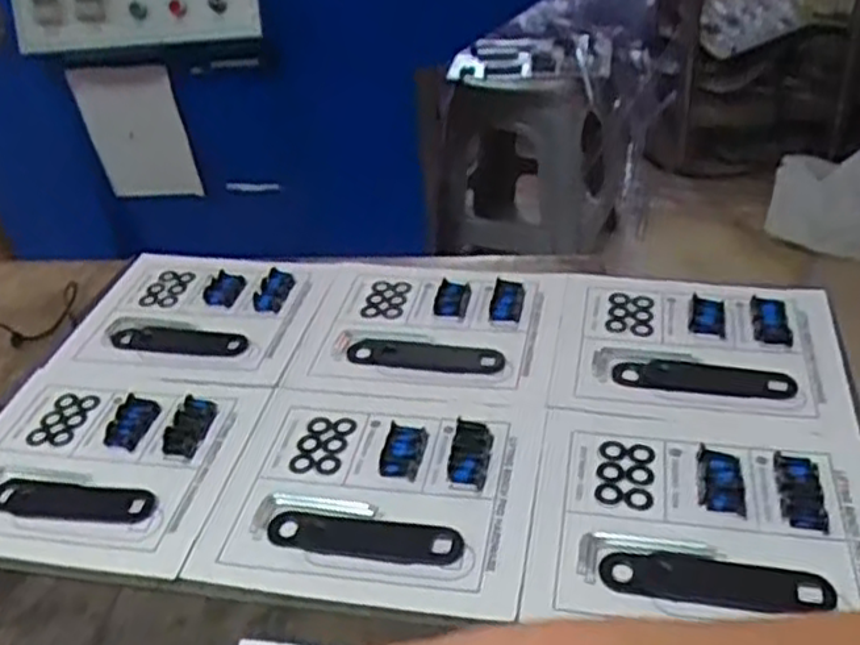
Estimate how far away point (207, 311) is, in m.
0.797
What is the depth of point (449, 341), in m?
0.751
